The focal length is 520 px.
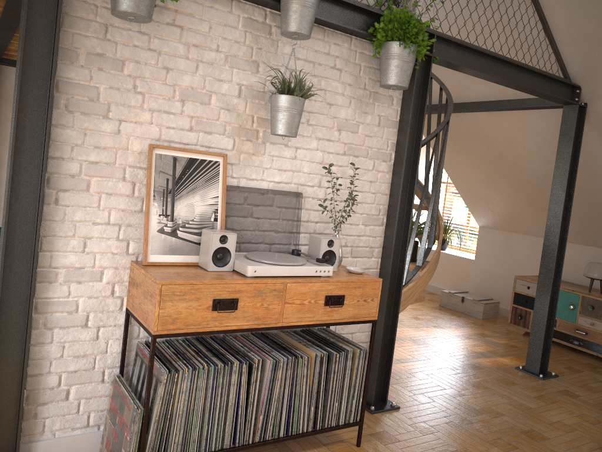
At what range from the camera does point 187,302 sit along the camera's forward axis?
227cm

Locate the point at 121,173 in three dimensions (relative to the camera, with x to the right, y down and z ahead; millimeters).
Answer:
(-861, -143, 2498)

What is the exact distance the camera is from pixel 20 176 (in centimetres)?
223

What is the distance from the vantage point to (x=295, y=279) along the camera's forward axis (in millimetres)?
2577

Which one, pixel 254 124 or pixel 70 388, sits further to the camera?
pixel 254 124

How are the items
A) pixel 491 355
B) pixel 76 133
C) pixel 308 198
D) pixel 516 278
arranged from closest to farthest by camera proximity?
pixel 76 133 → pixel 308 198 → pixel 491 355 → pixel 516 278

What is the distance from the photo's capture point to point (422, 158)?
8.45 metres

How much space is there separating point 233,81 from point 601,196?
13.7 feet

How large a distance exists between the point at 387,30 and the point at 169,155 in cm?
147

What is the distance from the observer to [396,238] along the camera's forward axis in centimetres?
348

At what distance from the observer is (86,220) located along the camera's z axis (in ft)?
7.99

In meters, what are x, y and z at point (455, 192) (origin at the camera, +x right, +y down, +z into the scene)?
(2.44, -0.18, 8.21)

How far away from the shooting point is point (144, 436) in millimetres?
2227

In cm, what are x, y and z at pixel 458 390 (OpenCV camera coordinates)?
(120, 142, 397)

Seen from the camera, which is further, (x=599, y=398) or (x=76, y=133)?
(x=599, y=398)

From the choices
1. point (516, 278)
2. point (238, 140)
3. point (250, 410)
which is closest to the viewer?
point (250, 410)

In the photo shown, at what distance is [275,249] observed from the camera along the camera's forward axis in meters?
2.98

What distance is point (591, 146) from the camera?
4.79 meters

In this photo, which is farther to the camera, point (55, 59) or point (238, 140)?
point (238, 140)

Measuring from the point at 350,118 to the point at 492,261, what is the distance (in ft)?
14.9

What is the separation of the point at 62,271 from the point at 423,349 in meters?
3.52

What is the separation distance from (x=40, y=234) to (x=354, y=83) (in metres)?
1.93

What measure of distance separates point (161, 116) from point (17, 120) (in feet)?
2.09
